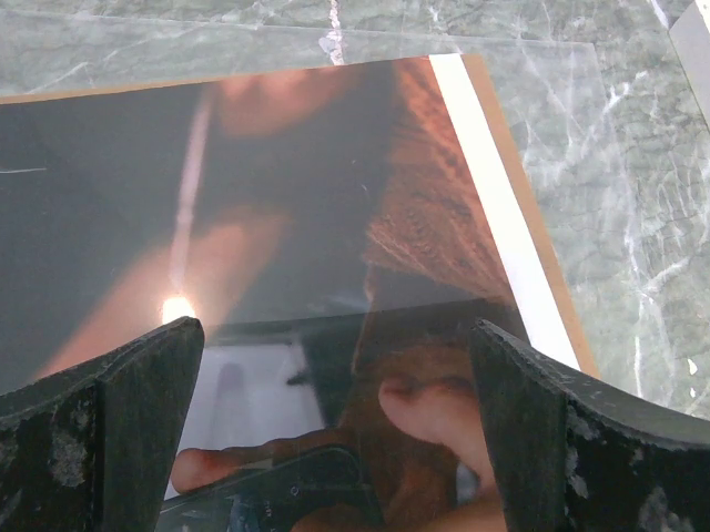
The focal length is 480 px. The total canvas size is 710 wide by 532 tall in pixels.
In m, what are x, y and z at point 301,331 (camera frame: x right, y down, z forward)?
(-0.020, 0.025, 0.180)

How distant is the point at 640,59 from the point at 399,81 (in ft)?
0.442

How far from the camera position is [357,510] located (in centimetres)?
15.9

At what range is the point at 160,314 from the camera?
178 mm

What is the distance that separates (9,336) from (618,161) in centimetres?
26.8

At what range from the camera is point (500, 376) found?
0.118m

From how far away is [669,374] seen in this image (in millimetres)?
190

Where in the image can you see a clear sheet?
(571, 133)

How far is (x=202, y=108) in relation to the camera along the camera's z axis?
0.713ft

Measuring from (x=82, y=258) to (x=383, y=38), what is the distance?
0.176m

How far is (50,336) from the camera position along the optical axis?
173mm

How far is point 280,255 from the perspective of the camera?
0.191 m

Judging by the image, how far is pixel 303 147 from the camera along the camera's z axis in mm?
212

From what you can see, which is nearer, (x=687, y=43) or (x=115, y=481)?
(x=115, y=481)

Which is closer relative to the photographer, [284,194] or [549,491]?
[549,491]

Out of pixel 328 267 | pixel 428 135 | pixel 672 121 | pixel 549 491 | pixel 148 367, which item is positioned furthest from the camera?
pixel 672 121

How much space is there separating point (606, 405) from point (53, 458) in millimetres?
93

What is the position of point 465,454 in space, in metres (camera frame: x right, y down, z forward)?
(0.039, 0.067, 0.168)
